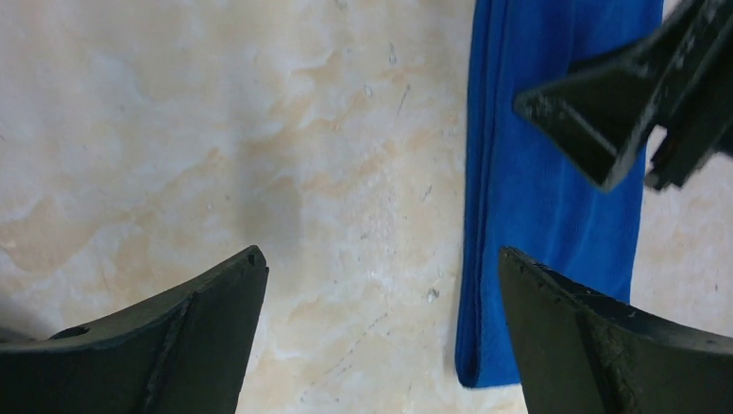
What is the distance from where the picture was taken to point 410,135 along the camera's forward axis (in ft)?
0.78

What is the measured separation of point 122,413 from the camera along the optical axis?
6.9cm

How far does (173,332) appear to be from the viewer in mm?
84

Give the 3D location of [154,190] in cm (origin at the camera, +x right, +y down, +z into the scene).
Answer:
(-9.8, -0.8, 19.2)

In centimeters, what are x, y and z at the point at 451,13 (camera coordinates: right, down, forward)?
(5.1, -11.5, 23.8)

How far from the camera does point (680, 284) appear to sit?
352mm

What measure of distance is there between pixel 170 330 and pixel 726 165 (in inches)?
18.20

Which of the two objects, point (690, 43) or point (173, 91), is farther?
point (173, 91)

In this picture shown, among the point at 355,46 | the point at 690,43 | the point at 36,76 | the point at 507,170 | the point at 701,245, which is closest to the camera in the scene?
the point at 690,43

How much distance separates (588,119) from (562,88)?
0.072 feet

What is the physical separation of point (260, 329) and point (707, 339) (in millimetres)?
192

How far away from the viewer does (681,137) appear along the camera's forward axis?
0.17 m

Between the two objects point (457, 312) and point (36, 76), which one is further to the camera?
point (457, 312)

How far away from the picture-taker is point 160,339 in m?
0.08

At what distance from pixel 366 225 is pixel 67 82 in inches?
6.05

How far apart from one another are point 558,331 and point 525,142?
18.9 cm

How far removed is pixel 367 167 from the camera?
0.23 m

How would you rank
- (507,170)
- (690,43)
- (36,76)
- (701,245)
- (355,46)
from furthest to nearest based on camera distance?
1. (701,245)
2. (507,170)
3. (355,46)
4. (36,76)
5. (690,43)

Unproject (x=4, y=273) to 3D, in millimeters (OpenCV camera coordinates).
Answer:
(-152, 28, 175)

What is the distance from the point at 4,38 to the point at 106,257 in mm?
97

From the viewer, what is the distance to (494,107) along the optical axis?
0.823 ft

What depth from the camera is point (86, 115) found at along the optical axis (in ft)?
0.59
